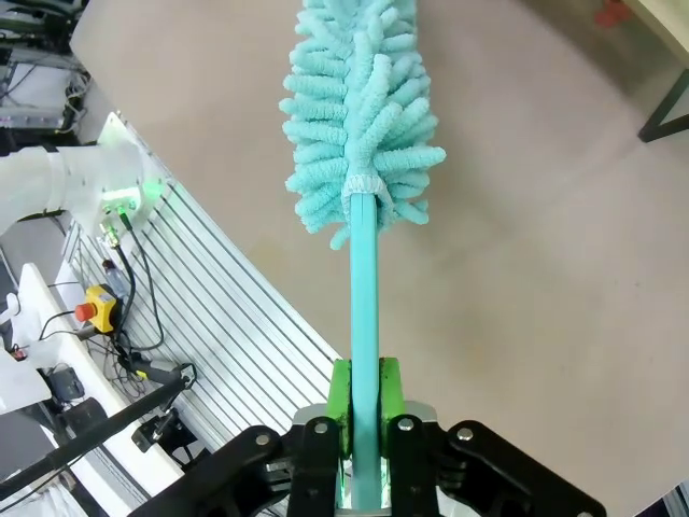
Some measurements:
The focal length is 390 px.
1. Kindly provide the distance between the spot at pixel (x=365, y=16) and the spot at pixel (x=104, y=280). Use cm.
82.5 cm
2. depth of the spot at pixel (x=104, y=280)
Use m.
0.759 m
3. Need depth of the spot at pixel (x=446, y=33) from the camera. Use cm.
32.5 cm
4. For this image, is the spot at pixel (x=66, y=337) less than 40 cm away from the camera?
nope
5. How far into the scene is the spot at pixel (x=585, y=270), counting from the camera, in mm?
326 mm
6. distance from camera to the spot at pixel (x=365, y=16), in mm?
157 mm
